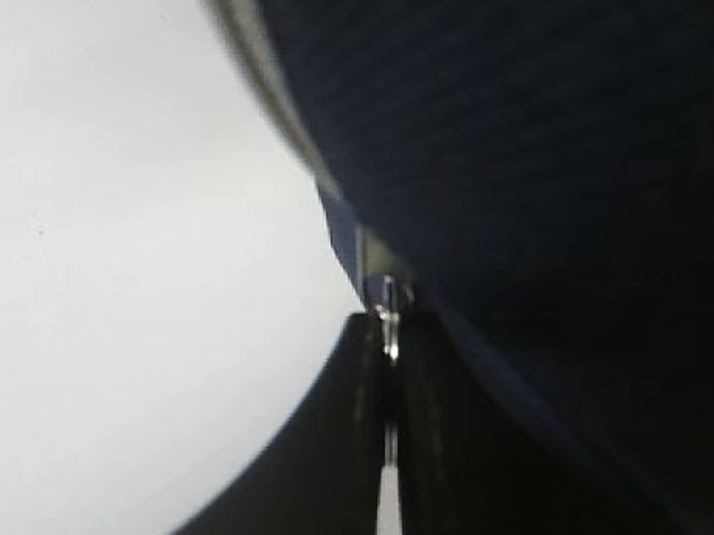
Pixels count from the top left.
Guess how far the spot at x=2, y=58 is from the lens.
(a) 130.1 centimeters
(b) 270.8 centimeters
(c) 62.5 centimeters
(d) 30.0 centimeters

d

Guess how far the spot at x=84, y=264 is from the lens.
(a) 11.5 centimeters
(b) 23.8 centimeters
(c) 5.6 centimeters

b

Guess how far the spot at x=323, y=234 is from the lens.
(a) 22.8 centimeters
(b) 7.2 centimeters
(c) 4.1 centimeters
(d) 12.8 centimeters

a

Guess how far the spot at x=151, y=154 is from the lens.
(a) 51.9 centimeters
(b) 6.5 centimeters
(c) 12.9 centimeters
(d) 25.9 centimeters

d

